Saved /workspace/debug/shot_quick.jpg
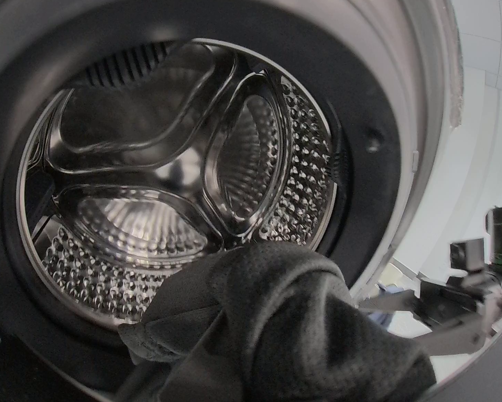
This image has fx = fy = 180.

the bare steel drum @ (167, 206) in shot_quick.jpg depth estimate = 33.6 cm
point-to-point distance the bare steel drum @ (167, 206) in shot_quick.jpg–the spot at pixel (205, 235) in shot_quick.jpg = 11.3 cm
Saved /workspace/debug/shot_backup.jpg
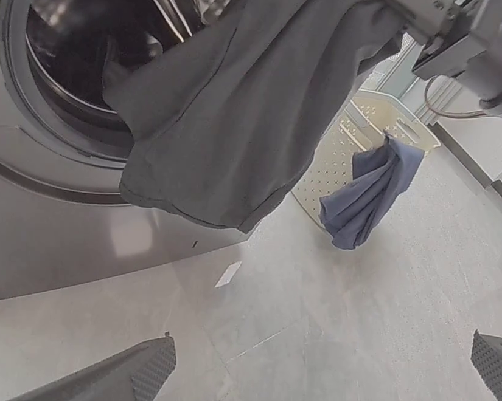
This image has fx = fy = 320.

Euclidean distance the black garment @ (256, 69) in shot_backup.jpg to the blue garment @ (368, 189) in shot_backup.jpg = 60.3 cm
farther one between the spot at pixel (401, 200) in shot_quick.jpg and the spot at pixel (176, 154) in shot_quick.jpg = The spot at pixel (176, 154) in shot_quick.jpg
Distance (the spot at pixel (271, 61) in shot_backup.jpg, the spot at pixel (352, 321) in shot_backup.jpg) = 71.3 cm
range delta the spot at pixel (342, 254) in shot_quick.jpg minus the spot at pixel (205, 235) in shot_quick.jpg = -21.4 cm
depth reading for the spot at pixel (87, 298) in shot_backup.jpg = 53.7 cm
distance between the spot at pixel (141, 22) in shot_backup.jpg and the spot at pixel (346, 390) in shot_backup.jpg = 82.3 cm
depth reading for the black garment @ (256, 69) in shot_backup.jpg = 19.5 cm
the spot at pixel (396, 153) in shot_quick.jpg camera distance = 9.1 cm
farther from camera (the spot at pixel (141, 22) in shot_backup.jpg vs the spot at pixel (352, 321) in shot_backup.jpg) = The spot at pixel (352, 321) in shot_backup.jpg
